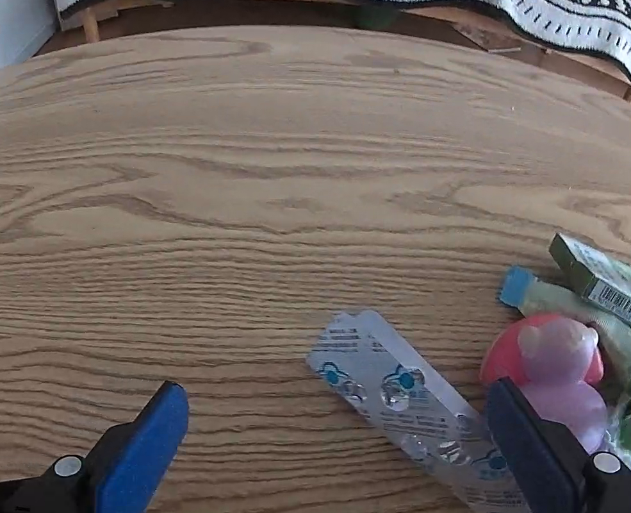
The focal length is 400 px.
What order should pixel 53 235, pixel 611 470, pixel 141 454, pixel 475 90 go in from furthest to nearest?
pixel 475 90 → pixel 53 235 → pixel 141 454 → pixel 611 470

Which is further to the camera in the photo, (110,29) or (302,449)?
(110,29)

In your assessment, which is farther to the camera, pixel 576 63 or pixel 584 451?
pixel 576 63

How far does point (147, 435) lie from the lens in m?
0.085

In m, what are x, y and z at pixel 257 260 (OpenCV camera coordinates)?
(-0.027, 0.002, 0.184)

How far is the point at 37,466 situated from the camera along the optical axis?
0.122 meters

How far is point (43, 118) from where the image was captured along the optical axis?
0.781 ft

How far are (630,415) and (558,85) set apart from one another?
32.5 cm

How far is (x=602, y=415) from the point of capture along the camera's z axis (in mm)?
116

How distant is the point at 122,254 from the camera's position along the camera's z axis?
0.181 metres

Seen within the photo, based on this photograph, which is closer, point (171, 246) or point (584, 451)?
point (584, 451)

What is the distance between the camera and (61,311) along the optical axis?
16.2cm

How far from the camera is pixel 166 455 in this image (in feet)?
0.306

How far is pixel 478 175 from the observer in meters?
0.227

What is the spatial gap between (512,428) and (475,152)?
0.642 ft

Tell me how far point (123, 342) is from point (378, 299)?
0.385 feet

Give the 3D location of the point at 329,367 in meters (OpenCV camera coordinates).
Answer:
(0.005, 0.042, 0.145)

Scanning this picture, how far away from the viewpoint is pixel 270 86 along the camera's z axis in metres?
0.259

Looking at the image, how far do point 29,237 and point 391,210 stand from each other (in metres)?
0.206

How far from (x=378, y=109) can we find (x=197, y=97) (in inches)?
4.89

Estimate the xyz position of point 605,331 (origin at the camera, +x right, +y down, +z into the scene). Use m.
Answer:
(0.129, 0.032, 0.139)

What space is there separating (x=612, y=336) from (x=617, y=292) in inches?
0.81

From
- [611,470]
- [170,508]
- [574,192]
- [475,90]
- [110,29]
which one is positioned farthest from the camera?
[110,29]
